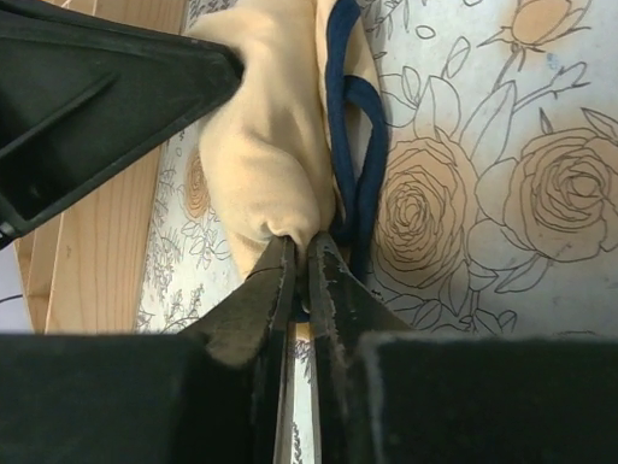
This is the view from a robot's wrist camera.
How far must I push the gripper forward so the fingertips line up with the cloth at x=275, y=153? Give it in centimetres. I'd say 1.5 cm.
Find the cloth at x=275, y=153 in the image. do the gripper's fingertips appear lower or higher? In the image, the gripper's fingertips appear lower than the cloth at x=275, y=153.
